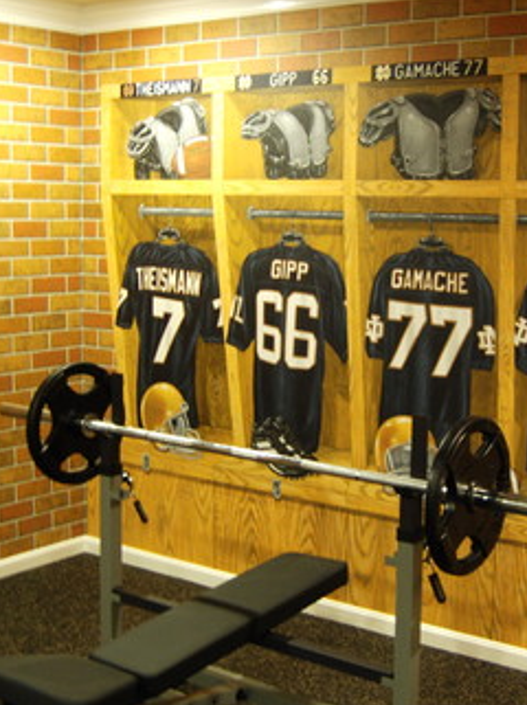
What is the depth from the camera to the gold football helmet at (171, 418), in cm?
467.8
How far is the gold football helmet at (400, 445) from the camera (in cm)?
401.6
